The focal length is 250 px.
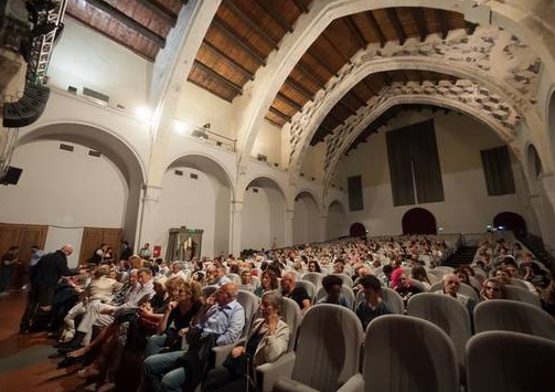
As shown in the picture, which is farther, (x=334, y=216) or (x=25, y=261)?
(x=334, y=216)

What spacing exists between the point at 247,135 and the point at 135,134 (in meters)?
4.42

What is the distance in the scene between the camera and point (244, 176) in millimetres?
11718

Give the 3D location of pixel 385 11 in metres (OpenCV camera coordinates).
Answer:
(3.97, -6.73, 9.05)

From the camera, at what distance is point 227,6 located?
8604 millimetres

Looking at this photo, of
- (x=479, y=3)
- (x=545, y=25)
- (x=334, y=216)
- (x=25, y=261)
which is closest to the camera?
(x=545, y=25)

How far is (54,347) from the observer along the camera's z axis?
3.66 meters

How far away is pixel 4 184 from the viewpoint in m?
7.05

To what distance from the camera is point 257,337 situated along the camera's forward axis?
2.09 meters

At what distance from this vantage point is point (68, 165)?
8.29 meters

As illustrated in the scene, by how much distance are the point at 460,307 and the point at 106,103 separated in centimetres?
993

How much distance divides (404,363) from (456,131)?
19.6 metres

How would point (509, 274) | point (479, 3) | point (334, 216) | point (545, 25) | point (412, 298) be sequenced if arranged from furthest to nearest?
point (334, 216) > point (479, 3) > point (545, 25) > point (509, 274) > point (412, 298)

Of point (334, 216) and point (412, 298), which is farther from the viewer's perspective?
point (334, 216)

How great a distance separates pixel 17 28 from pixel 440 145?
20.2 metres

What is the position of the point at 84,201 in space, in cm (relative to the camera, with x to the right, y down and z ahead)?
(-631, 18, 855)

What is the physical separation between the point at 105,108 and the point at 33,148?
2.28 meters

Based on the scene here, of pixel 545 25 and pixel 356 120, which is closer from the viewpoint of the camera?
pixel 545 25

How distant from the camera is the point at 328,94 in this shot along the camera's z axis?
13104 mm

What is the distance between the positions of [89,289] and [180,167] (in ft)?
26.7

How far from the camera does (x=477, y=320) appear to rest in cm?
202

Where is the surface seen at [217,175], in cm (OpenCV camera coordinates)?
(-272, -97, 1178)

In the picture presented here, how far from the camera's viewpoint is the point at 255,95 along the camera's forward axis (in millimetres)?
11038
